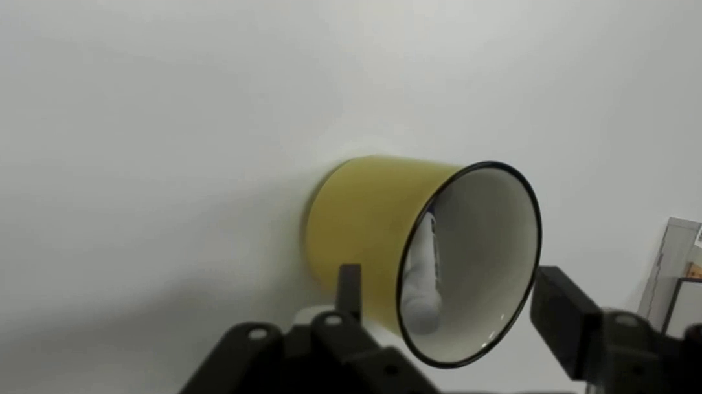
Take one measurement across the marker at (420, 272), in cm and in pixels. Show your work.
Real size ≈ 1.3 cm
Endpoints: (403, 272), (436, 272)
Size in pixels = 436 - 403 = 33 px
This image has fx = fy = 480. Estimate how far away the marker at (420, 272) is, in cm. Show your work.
Depth = focal length · real size / size in pixels = 480 · 1.3 / 33 = 18.9 cm
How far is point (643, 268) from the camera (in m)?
0.547
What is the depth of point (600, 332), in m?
0.121
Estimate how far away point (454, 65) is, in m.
0.289
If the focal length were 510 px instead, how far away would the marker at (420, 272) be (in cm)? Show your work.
Depth = focal length · real size / size in pixels = 510 · 1.3 / 33 = 20.1 cm
